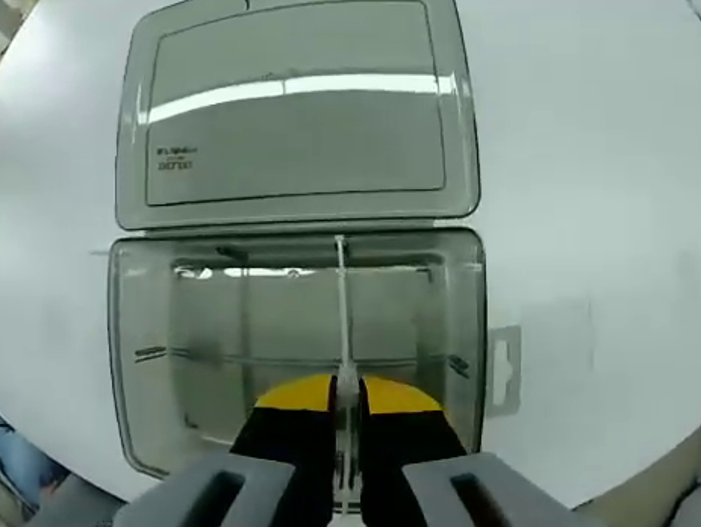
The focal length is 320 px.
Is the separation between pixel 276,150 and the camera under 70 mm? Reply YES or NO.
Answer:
NO
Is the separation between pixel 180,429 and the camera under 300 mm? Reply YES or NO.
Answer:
YES
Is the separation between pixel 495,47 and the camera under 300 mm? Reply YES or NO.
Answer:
YES
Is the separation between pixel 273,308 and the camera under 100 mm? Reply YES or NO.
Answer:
NO
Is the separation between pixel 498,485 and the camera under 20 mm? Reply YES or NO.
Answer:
NO
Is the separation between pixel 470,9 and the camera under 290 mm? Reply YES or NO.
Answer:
YES
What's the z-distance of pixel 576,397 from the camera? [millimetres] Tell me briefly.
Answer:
146 mm or so.
